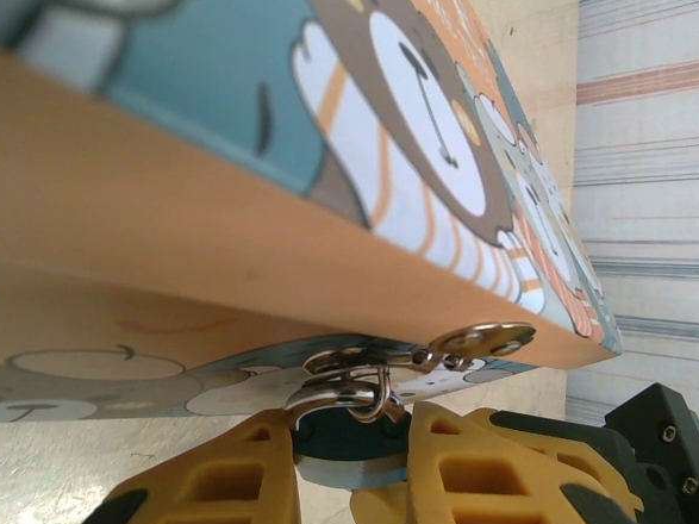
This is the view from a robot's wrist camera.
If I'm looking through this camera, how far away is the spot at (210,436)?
The estimated depth of the spot at (210,436) from the camera is 163 millimetres.
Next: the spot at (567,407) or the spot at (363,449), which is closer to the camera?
Between the spot at (567,407) and the spot at (363,449), the one that comes first in depth is the spot at (363,449).
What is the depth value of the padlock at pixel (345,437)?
The range from the camera to the padlock at pixel (345,437) is 91 millimetres.
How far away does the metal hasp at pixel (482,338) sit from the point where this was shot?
The distance between the lens and the metal hasp at pixel (482,338) is 71 millimetres.
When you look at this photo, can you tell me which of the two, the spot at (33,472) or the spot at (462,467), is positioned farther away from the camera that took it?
Out of the spot at (33,472) and the spot at (462,467), the one further from the camera is the spot at (33,472).
